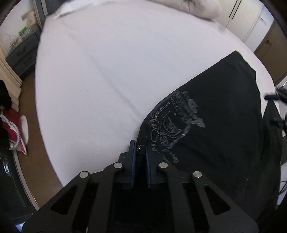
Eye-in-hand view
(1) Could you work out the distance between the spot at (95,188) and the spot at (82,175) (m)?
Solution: A string stretched from the spot at (95,188) to the spot at (82,175) would measure 0.013 m.
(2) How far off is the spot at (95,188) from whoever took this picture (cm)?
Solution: The distance between the lens and the spot at (95,188) is 6.0 cm.
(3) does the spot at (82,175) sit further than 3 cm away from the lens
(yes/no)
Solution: Yes.
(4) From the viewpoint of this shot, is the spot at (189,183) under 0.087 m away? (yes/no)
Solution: Yes.
